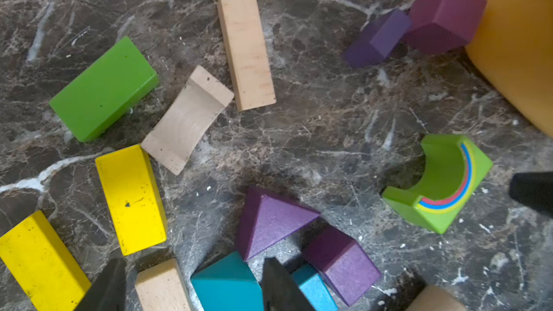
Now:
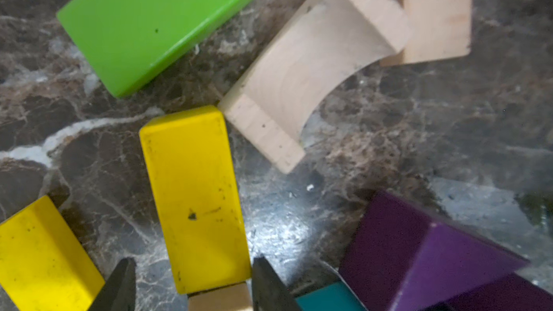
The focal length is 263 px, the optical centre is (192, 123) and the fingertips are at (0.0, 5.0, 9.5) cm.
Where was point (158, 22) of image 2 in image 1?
[101, 101]
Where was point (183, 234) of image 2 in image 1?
[123, 216]
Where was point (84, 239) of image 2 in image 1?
[65, 238]
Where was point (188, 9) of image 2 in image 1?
[117, 94]
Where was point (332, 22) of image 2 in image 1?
[197, 93]
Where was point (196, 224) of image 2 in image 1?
[130, 209]
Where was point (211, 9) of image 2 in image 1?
[128, 94]
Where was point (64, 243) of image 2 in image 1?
[52, 238]
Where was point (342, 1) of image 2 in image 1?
[195, 84]
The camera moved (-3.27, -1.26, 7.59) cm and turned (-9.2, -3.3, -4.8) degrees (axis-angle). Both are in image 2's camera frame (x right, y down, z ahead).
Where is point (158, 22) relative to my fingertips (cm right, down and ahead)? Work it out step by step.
In image 1: (101, 101)
Lens distortion: small
Without the rotation = (101, 101) rotated by (9.2, 3.3, 4.8) degrees = (119, 51)
Shift in x = 119 - 158 = -39 px
Pixels from centre = 119 - 192 = -73 px
Depth = (focal length · move right - pixels from centre · move ahead) / shift = (263 · (-3.27) - (-73) · 7.59) / (-39) = (-860.01 - (-554.07)) / (-39) = -305.94 / (-39) = 7.8 cm
Right of the camera ≈ -1.0 cm
Down from the camera ≈ -2.8 cm
Offset = (right, down, depth) - fingertips = (-1.0, -2.8, 7.8) - (0.0, 5.0, 9.5) = (-1.0, -7.8, -1.7) cm
Is that point where the fingertips would close? no
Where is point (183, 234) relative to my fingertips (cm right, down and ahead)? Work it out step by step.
In image 1: (123, 216)
Lens distortion: small
Without the rotation = (123, 216) rotated by (9.2, 3.3, 4.8) degrees = (136, 165)
Shift in y = 165 - 234 = -69 px
Pixels from centre = 165 - 123 = 42 px
Depth = (focal length · move down - pixels from centre · move ahead) / shift = (263 · (-1.26) - 42 · 7.59) / (-69) = (-331.38 - 318.78) / (-69) = -650.16 / (-69) = 9.4 cm
Right of the camera ≈ -0.3 cm
Down from the camera ≈ 3.7 cm
Offset = (right, down, depth) - fingertips = (-0.3, 3.7, 9.4) - (0.0, 5.0, 9.5) = (-0.3, -1.3, -0.1) cm
Is that point where the fingertips would close? maybe
